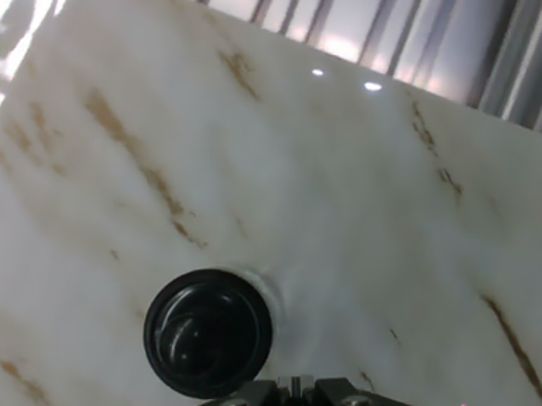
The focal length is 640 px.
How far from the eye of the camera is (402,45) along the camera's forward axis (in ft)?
1.461

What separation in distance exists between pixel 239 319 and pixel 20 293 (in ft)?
0.656

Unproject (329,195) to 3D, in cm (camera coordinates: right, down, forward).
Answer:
(4.0, -0.5, 43.6)

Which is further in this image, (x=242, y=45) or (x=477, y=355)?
(x=242, y=45)

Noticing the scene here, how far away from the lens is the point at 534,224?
426 millimetres

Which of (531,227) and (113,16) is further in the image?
(113,16)

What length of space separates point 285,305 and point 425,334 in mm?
96

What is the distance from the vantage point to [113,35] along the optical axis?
17.89 inches

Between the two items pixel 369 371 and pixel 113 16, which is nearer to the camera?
pixel 369 371

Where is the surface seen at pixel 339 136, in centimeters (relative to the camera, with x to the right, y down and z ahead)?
(4.7, -4.6, 43.9)

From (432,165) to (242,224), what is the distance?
0.137 metres

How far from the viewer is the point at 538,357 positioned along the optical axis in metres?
0.419

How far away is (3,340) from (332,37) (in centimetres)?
30.5

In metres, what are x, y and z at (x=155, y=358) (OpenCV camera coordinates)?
(-0.057, 0.077, 0.317)

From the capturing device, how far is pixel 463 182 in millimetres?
432

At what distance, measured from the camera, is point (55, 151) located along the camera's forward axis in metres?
0.450

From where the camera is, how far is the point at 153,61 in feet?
1.481

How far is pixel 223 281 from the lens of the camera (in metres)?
0.326

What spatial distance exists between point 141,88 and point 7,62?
9.4 cm

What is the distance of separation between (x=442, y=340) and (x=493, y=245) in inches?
2.87

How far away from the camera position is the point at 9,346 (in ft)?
1.444
